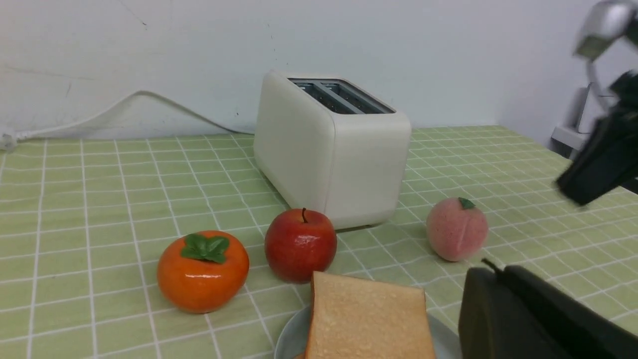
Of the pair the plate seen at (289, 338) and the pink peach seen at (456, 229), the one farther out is the pink peach.
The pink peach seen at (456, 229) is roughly 0.073 meters across.
